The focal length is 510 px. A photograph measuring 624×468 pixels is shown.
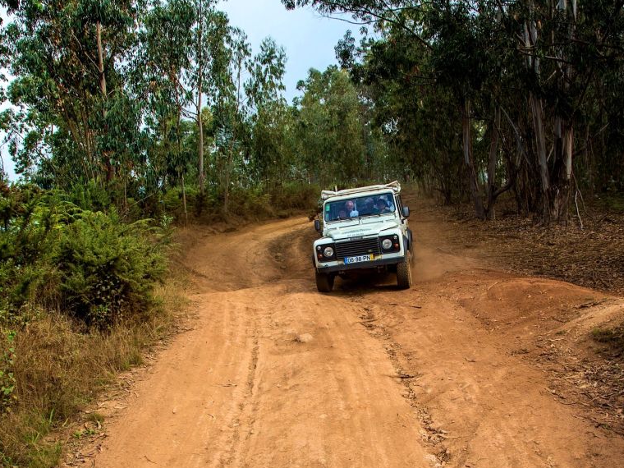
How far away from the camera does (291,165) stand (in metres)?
38.3

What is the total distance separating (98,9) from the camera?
15655 millimetres

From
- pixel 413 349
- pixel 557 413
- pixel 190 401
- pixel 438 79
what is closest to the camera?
pixel 557 413

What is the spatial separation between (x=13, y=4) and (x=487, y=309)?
1715 centimetres

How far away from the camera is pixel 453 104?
22825 mm

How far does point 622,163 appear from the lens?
26.7 metres

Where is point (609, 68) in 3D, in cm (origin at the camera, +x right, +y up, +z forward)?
(732, 407, 1283)

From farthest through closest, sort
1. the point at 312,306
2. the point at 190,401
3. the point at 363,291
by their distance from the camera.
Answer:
1. the point at 363,291
2. the point at 312,306
3. the point at 190,401

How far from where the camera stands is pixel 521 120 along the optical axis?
794 inches

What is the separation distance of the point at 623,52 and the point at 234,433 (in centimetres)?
1053

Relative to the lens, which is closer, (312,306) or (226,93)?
(312,306)

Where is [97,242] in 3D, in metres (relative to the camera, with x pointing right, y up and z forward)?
(-3.30, -0.13, 7.66)

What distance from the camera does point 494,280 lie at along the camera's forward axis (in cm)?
984

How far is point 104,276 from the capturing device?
24.4 ft

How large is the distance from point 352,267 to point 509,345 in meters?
4.13

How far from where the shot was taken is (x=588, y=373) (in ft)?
17.0

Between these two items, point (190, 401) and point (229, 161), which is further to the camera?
point (229, 161)

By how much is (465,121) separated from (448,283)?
39.4 feet

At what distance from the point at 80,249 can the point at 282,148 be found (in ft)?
77.4

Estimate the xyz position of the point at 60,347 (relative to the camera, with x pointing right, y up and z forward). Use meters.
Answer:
(-2.97, -1.34, 5.85)

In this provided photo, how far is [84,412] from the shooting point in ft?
16.4

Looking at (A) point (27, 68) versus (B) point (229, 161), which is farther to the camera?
(B) point (229, 161)

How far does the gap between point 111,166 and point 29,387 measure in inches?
552
